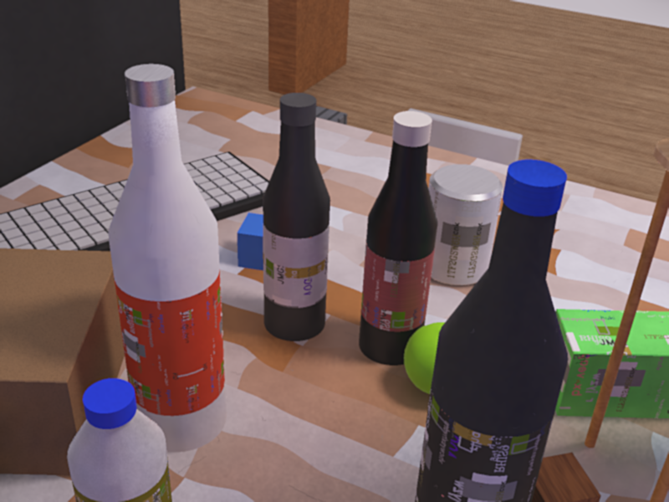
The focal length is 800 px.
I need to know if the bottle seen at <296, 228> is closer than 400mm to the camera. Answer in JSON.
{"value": false}
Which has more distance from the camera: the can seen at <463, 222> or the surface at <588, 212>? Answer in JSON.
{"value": "surface at <588, 212>"}
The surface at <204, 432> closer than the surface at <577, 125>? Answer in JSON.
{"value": true}
